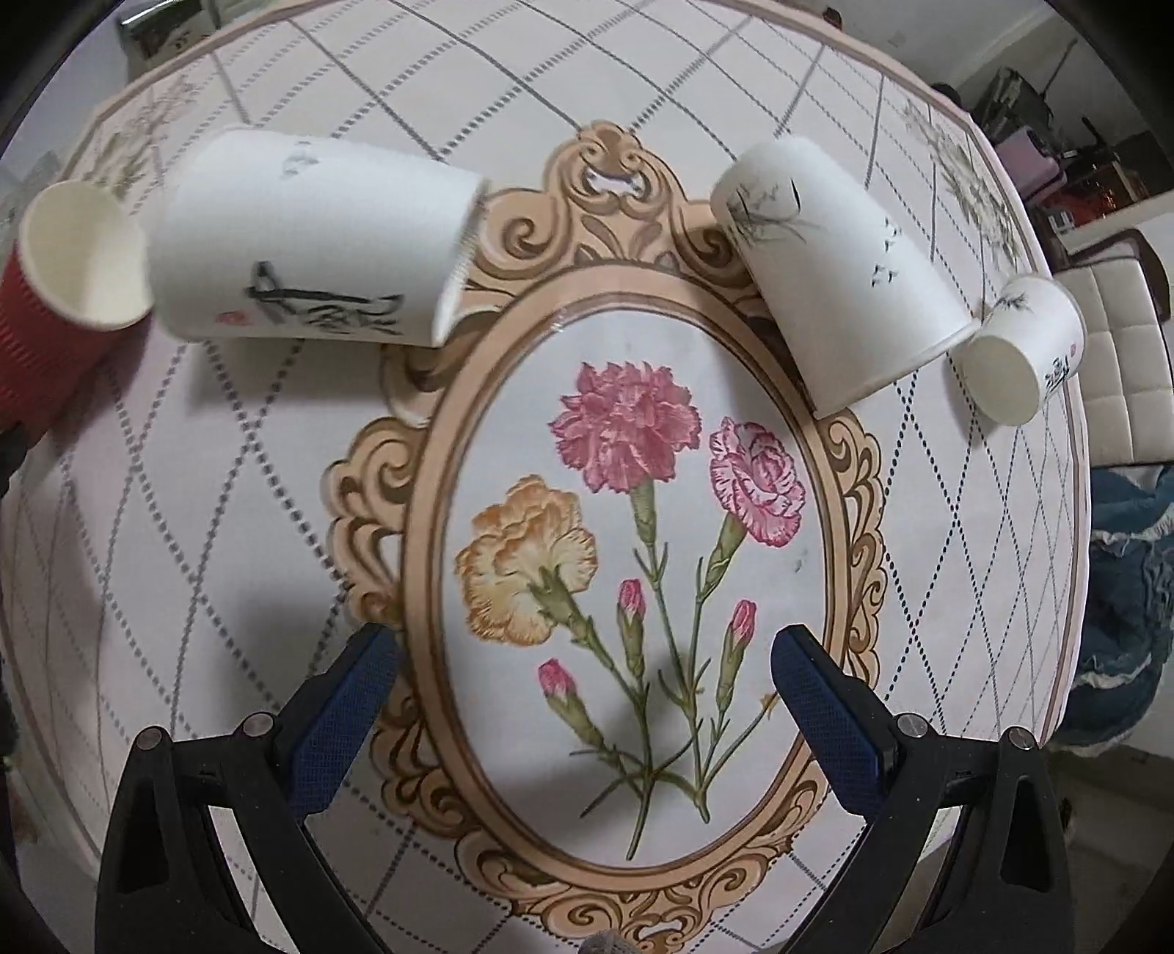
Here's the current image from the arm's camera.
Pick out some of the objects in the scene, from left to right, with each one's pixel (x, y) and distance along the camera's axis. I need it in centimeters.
white paper cup: [260, 233], 7.3 cm
white paper cup: [858, 307], 10.4 cm

